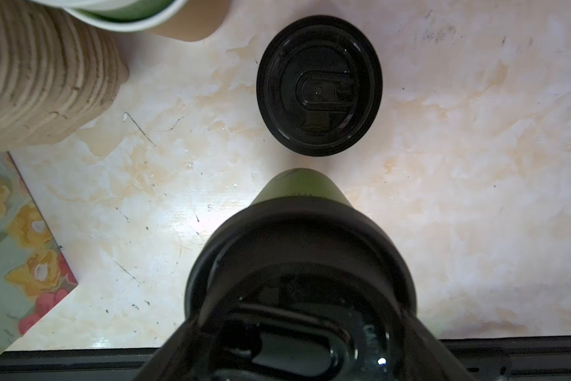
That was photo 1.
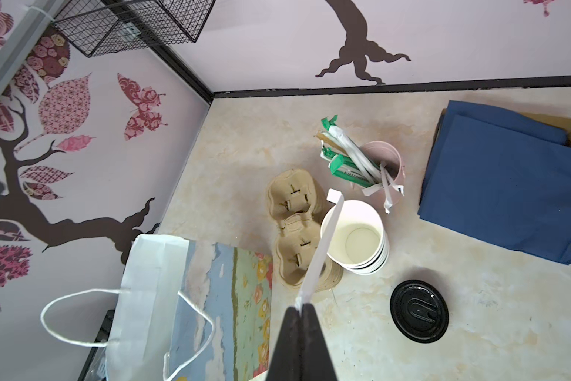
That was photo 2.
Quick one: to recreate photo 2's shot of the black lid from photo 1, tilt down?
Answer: no
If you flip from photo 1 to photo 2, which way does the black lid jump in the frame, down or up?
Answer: down
